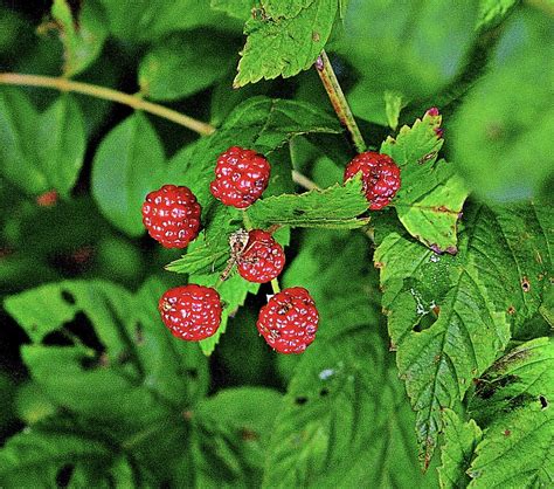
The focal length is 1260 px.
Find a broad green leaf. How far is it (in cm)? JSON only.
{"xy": [427, 185], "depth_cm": 27.2}
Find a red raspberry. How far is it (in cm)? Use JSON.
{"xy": [172, 215], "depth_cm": 25.9}
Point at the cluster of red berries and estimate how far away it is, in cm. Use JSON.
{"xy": [248, 247], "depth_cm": 25.9}
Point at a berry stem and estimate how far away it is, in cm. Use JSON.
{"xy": [339, 100], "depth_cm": 27.5}
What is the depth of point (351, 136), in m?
0.287
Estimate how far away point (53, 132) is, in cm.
39.2
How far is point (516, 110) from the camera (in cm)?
25.0
